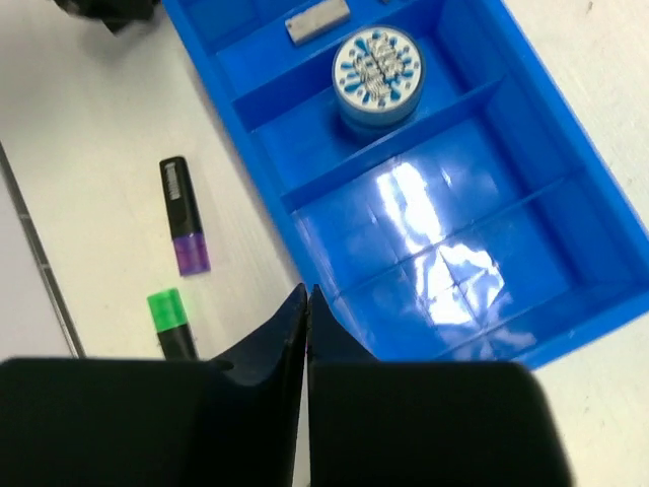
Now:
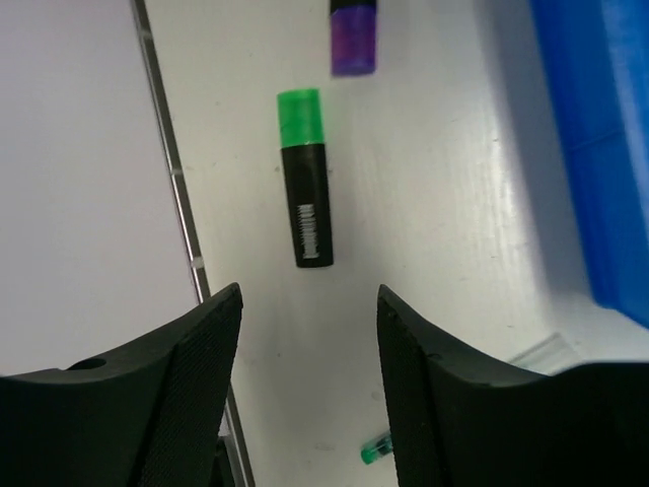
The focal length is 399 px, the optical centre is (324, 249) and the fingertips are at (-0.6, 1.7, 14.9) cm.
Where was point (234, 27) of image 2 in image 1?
[111, 254]
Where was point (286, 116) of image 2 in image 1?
[156, 310]
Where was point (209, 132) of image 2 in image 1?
[103, 326]
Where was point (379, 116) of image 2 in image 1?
[220, 296]
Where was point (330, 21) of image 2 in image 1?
[173, 245]
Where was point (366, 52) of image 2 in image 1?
[201, 261]
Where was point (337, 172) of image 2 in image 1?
[200, 338]
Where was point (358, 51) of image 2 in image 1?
[195, 262]
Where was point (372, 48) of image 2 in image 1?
[205, 256]
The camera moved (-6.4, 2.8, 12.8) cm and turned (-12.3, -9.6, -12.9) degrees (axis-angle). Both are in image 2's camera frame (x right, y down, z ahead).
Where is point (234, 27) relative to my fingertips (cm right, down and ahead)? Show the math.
Match in image 1: (111, 254)
Lens distortion: small
With the camera's turn undone = (111, 254) rotated by (12.3, 9.6, 12.9) degrees = (198, 131)
Disparity in y = 131 − 27 = 104 px
Pixels from centre = 131 − 249 = -118 px
Depth = (focal length × move down − pixels from centre × move ahead) / disparity = (399 × 2.8 − (-118) × 12.8) / 104 = (1117.2 − (-1510.4)) / 104 = 2627.6 / 104 = 25.3 cm
Right of the camera ≈ -5.8 cm
Down from the camera ≈ -14.2 cm
Offset = (right, down, depth) − fingertips = (-5.8, -14.2, 25.3) − (-0.6, 1.7, 14.9) = (-5.2, -15.9, 10.4) cm
Between the fingers? no
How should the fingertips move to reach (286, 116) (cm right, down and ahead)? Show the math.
Match in image 1: (156, 310)
Lens distortion: small
With the camera's turn undone = (156, 310) rotated by (12.3, 9.6, 12.9) degrees = (231, 194)
Disparity in y = 194 − 116 = 78 px
Pixels from centre = 194 − 249 = -55 px
Depth = (focal length × move down − pixels from centre × move ahead) / disparity = (399 × 2.8 − (-55) × 12.8) / 78 = (1117.2 − (-704)) / 78 = 1821.2 / 78 = 23.3 cm
Right of the camera = (x − centre x) × depth / focal length = (286 − 324) × 23.3 / 399 = -2.2 cm
Down from the camera = (y − centre y) × depth / focal length = (116 − 249) × 23.3 / 399 = -7.8 cm
Offset = (right, down, depth) − fingertips = (-2.2, -7.8, 23.3) − (-0.6, 1.7, 14.9) = (-1.6, -9.5, 8.4) cm
Between the fingers? no
